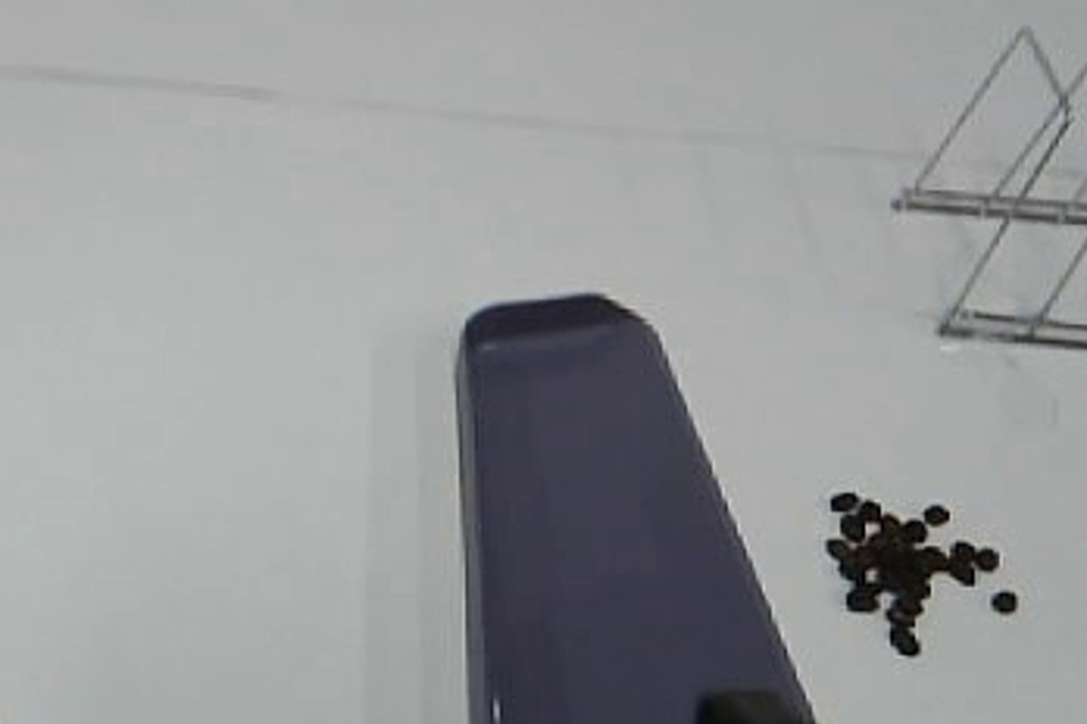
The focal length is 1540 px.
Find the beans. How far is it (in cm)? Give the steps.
Location: (913, 566)
Endpoints: (829, 500), (933, 590)
Span in the image = √((933 − 829)² + (590 − 500)²) = 138 px
Real span ≈ 4.5 cm
Depth = focal length × real span ÷ span in the image = 1540 × 4.5 ÷ 138 = 50.2 cm
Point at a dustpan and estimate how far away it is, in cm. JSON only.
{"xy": [576, 663], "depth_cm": 47.7}
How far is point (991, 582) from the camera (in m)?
0.527
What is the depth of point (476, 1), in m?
0.712
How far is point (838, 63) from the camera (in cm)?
72.2
